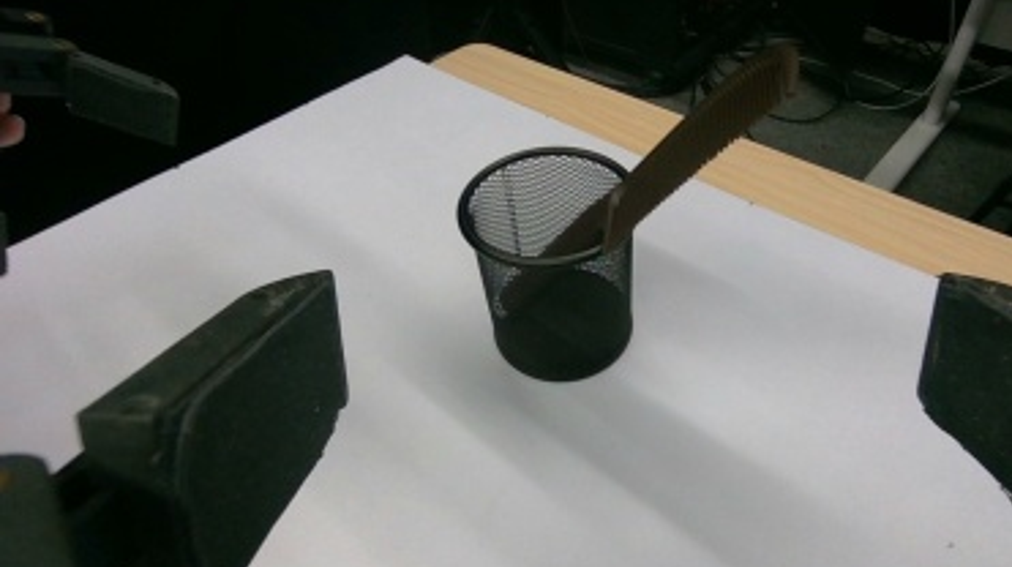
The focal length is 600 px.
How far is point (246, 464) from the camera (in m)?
0.065
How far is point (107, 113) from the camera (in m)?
0.241
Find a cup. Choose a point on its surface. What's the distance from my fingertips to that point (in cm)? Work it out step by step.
Where the fingertips would meet: pixel (623, 287), depth: about 11.2 cm
Cup: pixel (555, 295), depth: about 28.0 cm
Forward = object depth - fingertip depth = 28.0 - 11.2 = 16.8 cm
Right of the fingertips: about -1.9 cm
Down from the fingertips: about 1.4 cm
Distance = sqrt(forward^2 + right^2 + down^2) = sqrt(16.8^2 + (-1.9)^2 + 1.4^2) = 17.0 cm
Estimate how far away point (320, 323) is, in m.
0.081
